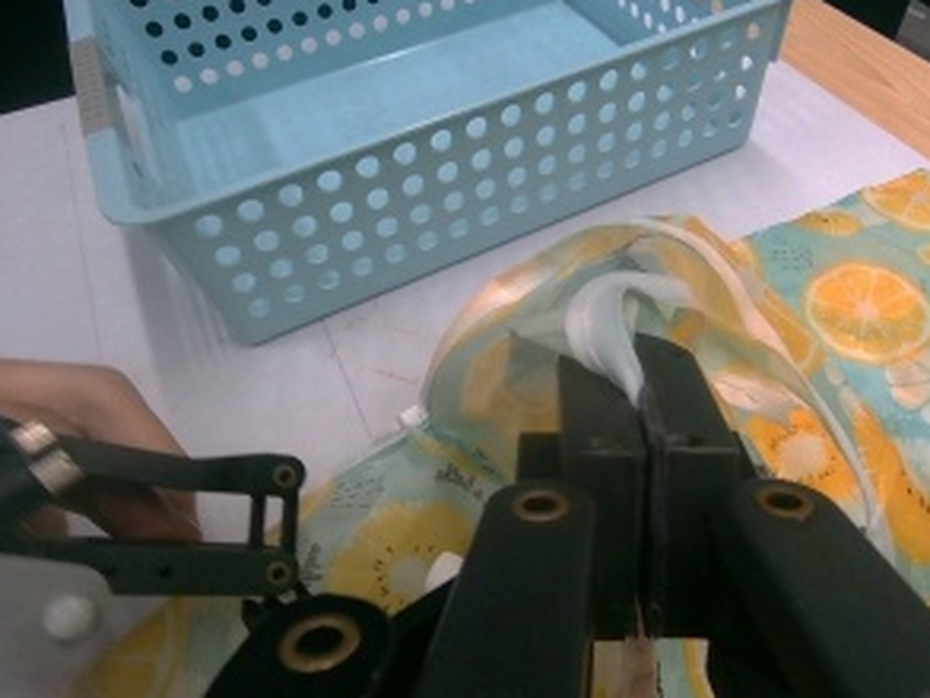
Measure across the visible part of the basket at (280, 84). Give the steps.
Actual size ≈ 26.0 cm
Edges: (90, 158), (703, 158)
Apparent size = 703 − 90 = 613 px
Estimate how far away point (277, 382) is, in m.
0.285
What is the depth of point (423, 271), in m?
0.308
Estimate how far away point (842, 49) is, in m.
0.447
